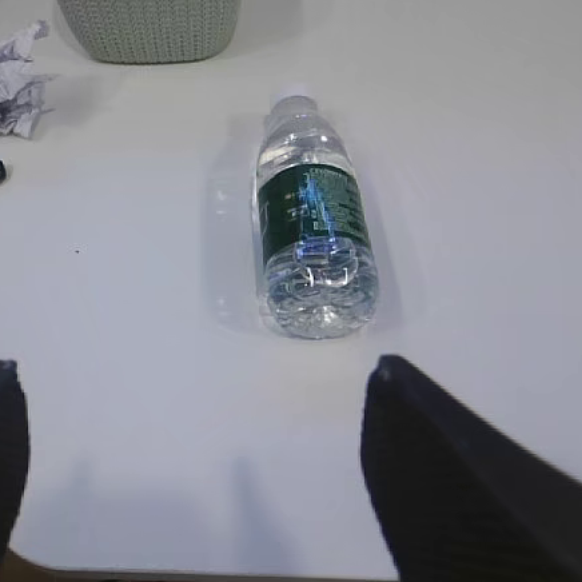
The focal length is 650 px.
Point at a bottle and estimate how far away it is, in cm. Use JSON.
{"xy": [321, 284], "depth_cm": 33.7}
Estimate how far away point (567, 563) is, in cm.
6.1
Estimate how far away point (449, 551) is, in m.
0.086
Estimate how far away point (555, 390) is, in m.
0.344
